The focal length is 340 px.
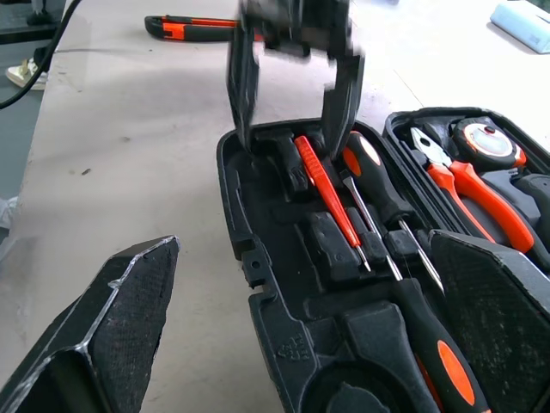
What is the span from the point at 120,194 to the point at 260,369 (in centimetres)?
15.3

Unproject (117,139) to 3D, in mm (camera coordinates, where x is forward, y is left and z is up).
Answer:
(278, 126, 56)

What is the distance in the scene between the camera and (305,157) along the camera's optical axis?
0.833ft

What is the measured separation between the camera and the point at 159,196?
0.24 metres

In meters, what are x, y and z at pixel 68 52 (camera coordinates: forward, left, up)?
(0.352, 0.212, 0.162)

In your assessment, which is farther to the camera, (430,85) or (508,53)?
(508,53)

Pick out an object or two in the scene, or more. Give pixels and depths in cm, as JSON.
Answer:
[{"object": "slim orange tester screwdriver", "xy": [327, 190], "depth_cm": 23.5}]

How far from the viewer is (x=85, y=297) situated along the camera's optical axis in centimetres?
6.5

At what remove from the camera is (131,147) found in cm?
27.4

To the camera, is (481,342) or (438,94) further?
(438,94)

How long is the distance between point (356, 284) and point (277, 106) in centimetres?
19.3

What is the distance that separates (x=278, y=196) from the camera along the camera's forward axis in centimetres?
24.4

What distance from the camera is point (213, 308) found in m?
0.20

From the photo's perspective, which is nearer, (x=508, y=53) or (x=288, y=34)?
(x=288, y=34)

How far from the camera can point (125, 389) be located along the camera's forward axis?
0.215 ft

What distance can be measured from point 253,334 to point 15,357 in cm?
12.3

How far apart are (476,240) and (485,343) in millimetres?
24

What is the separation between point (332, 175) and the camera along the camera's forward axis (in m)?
0.26
